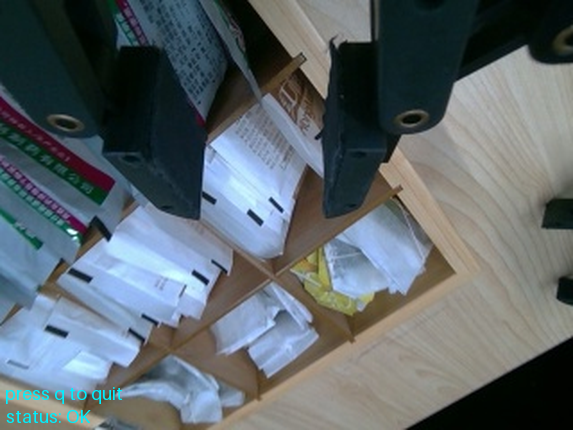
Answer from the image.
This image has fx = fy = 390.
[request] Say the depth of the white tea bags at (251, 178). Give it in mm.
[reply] About 170 mm.
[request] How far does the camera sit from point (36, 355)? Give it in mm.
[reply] About 188 mm.
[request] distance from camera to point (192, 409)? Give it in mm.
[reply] About 245 mm.
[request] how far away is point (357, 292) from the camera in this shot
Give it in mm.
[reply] About 202 mm.
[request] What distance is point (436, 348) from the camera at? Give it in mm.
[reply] About 367 mm.
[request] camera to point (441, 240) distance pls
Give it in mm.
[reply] About 186 mm.
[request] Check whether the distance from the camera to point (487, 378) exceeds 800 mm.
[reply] No.
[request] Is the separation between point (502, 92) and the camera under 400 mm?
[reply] Yes.
